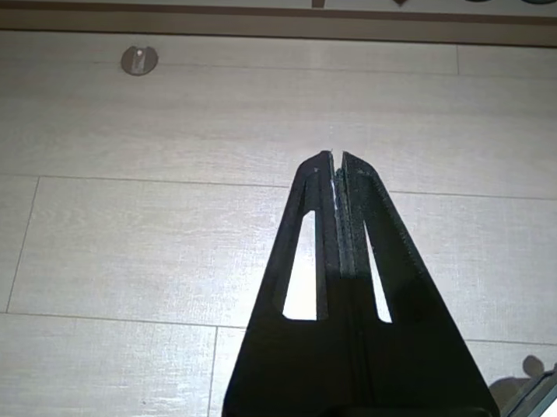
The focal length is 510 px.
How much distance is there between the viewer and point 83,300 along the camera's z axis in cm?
69.6

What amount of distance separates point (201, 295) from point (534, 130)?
1.765 ft

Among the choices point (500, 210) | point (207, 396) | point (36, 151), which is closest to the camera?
point (207, 396)

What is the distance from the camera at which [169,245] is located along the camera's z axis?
0.71 metres

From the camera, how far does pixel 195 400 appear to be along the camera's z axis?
0.65 m

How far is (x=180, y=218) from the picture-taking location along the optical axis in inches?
28.43

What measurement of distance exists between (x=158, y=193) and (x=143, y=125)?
11.5 cm

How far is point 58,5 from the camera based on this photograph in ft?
2.51

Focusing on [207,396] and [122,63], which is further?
[122,63]

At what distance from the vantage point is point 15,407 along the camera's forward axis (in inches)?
26.01

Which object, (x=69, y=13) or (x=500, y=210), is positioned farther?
(x=69, y=13)

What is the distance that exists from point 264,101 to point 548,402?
0.54m

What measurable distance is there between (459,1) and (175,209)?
0.51m

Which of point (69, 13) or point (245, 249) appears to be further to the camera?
point (69, 13)

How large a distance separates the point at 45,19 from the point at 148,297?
47.4 cm

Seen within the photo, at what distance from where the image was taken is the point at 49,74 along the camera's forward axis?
80.3 cm

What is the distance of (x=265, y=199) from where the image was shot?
2.377ft

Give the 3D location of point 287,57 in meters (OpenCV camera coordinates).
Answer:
(0.014, -0.240, 0.793)

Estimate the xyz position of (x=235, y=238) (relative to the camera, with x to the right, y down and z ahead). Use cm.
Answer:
(-6.0, 4.1, 71.0)

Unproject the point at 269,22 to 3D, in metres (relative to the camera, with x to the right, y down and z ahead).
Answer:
(-0.014, -0.287, 0.769)

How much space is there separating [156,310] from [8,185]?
297 mm

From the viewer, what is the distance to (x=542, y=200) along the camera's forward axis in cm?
70.4

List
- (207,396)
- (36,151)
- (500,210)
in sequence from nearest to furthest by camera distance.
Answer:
(207,396)
(500,210)
(36,151)
